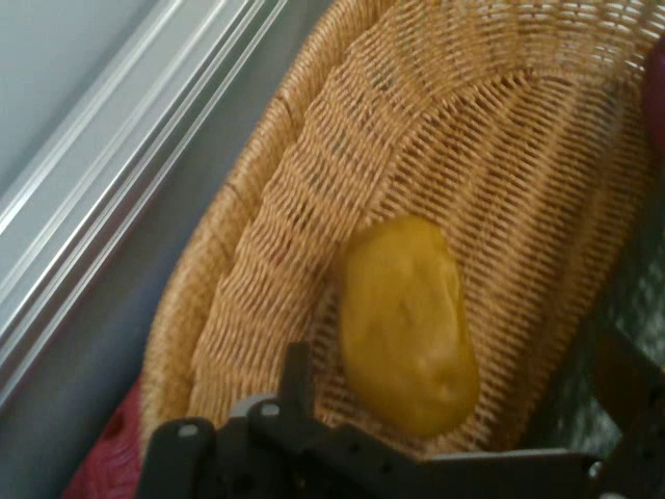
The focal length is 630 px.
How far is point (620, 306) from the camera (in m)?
0.264
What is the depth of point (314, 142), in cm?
30.0
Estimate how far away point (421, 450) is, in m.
0.275
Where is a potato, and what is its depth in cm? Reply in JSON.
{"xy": [409, 321], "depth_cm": 24.7}
